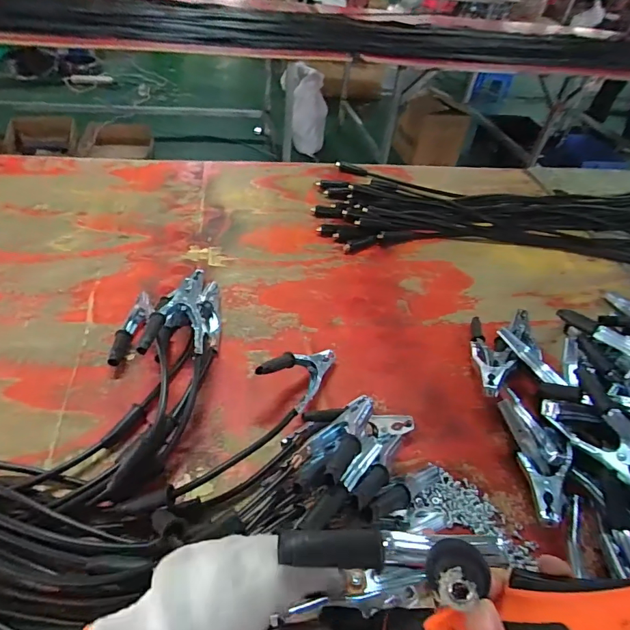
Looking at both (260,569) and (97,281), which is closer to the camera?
(260,569)

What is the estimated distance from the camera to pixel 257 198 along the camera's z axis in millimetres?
1037

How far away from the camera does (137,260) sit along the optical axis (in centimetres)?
81.1

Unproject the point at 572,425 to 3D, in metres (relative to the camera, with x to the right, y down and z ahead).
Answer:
(0.365, 0.156, 0.612)

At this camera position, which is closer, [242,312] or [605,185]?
[242,312]

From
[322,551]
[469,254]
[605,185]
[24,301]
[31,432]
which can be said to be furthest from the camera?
[605,185]

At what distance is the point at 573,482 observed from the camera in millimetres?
518

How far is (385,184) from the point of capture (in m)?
1.079

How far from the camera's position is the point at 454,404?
2.028ft

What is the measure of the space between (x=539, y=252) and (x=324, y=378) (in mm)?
642

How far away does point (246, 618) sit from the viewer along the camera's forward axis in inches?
9.80

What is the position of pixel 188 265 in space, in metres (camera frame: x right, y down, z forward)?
(-0.239, -0.094, 0.816)

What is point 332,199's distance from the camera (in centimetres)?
103.9

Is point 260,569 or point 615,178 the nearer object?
point 260,569

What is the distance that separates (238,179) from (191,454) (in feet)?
2.483

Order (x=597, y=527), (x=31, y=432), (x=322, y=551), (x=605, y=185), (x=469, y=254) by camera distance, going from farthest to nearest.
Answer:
(x=605, y=185), (x=469, y=254), (x=31, y=432), (x=597, y=527), (x=322, y=551)

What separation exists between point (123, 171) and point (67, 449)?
745 millimetres

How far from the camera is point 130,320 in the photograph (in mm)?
676

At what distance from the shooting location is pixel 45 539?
43.0 centimetres

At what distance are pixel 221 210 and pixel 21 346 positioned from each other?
0.492m

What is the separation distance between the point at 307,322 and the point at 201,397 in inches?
8.77

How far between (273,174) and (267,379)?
2.257 ft

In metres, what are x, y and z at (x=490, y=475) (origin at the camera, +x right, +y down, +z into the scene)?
(0.237, 0.217, 0.585)
